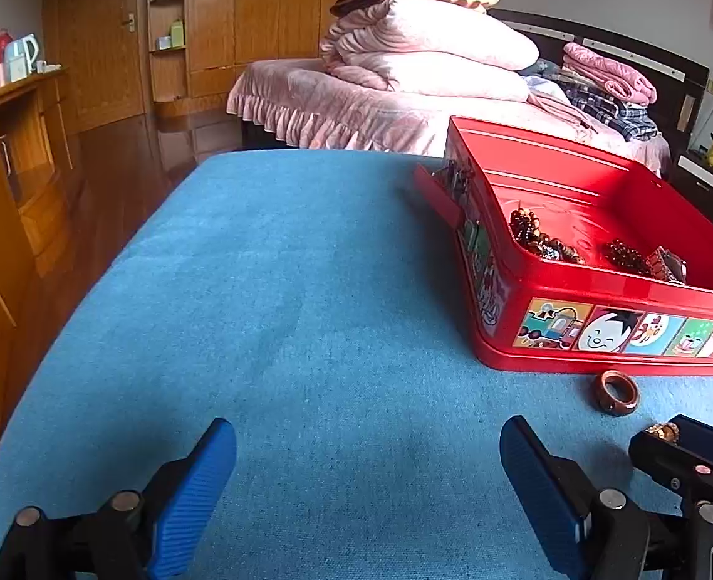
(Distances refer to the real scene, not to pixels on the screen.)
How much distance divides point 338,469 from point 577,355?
0.424 feet

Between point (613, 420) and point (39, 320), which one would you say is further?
point (39, 320)

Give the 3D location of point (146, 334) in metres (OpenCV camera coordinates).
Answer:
(-0.115, 0.023, 0.188)

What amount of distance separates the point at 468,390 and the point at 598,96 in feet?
5.908

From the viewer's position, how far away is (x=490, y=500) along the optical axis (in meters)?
0.127

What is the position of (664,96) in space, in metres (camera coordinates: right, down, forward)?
(1.828, -1.219, 1.539)

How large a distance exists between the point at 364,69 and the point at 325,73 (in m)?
0.307

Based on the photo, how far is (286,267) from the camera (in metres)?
0.240

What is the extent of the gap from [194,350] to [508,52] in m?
1.357

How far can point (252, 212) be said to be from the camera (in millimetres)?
295

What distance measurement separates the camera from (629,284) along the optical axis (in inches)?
5.54

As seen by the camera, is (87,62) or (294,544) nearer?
(294,544)

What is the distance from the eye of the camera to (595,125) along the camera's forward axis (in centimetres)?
124.7

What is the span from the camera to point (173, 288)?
0.720ft

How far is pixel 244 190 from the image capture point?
1.075 ft

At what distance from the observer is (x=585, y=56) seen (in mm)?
1302

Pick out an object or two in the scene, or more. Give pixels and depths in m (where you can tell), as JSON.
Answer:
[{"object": "ring", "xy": [617, 392]}, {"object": "box", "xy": [619, 291], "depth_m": 0.144}]

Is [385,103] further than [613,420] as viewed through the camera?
Yes
